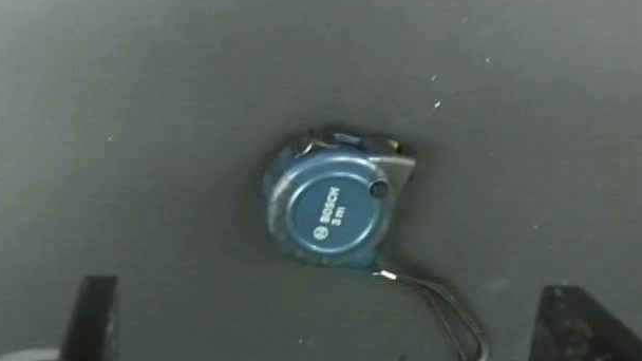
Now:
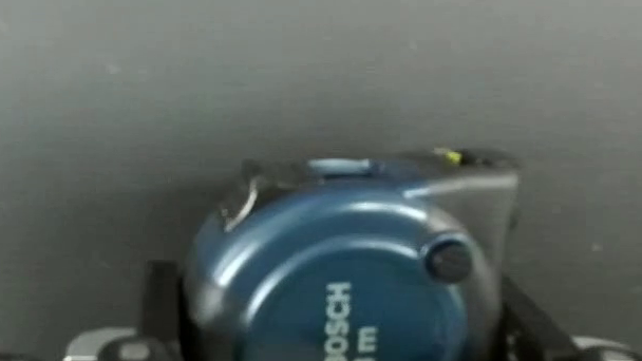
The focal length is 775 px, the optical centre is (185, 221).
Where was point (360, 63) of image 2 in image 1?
[464, 161]
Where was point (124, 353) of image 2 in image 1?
on the gripper
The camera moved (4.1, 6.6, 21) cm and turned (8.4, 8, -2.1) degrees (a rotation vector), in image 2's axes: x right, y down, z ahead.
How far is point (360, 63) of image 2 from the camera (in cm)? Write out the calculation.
Match in image 1: (464, 161)
Lens distortion: small
Without the rotation = (464, 161) rotated by (-8.4, -8, 2.1) degrees = (347, 283)
Shift in y = 283 - 63 = 220 px
Pixels from centre = 283 - 221 = 62 px
Depth = (focal length * move down - pixels from centre * move ahead) / shift = (775 * 6.6 - 62 * 21) / 220 = (5115 - 1302) / 220 = 3813 / 220 = 17.3 cm
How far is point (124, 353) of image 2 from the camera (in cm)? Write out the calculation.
Match in image 1: it moves with the camera, so can't triangulate
Depth by eye: about 12.2 cm
